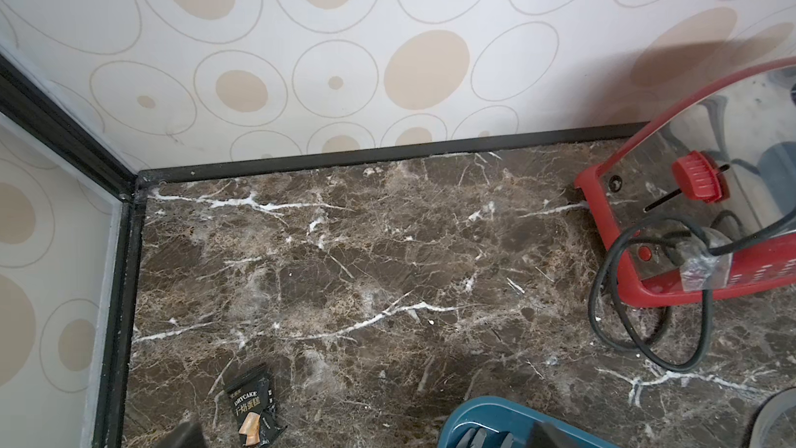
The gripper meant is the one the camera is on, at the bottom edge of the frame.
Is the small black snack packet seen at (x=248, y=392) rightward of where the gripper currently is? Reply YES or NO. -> NO
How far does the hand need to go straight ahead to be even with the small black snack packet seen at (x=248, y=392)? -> 19.0 centimetres in the pointing direction.
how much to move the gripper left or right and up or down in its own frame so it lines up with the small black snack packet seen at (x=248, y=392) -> Move the gripper 12.7 centimetres left and 19.5 centimetres down.
